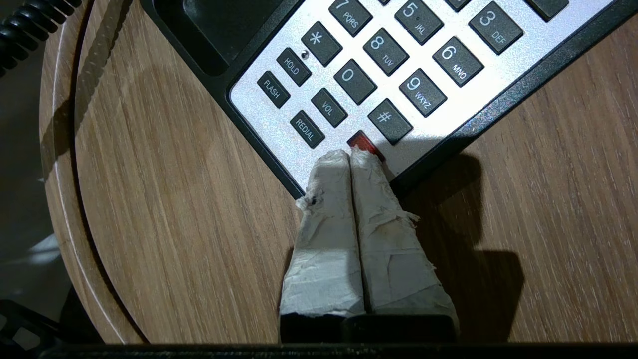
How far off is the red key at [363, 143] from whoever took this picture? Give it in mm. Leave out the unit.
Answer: 126
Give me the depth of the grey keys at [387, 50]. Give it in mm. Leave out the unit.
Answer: 118
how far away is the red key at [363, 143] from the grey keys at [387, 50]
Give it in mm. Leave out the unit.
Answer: 35
